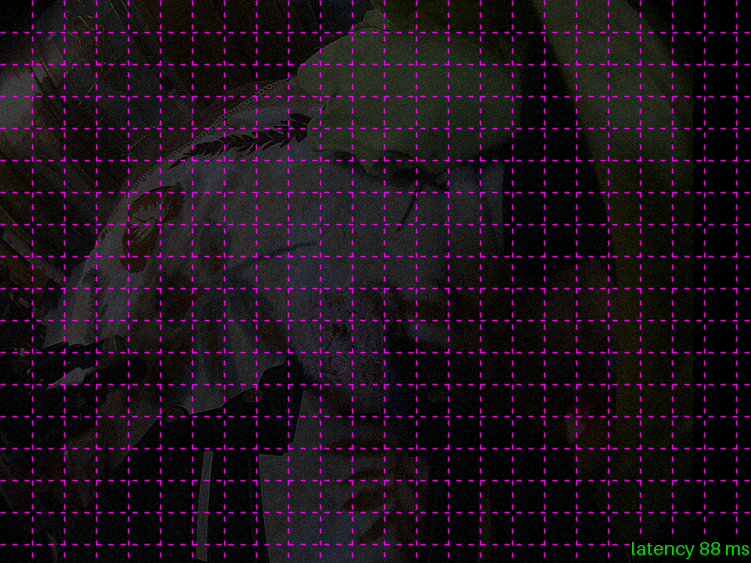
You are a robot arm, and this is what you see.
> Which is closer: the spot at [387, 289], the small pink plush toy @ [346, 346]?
The small pink plush toy @ [346, 346].
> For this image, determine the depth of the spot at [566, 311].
About 9.6 cm.
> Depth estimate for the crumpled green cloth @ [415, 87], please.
About 9.8 cm.
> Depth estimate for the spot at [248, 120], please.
About 26.6 cm.
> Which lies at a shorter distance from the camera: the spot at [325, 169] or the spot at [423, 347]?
The spot at [423, 347].
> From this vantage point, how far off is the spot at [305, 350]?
About 10.1 cm.
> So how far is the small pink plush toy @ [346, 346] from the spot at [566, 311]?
About 10.8 cm.
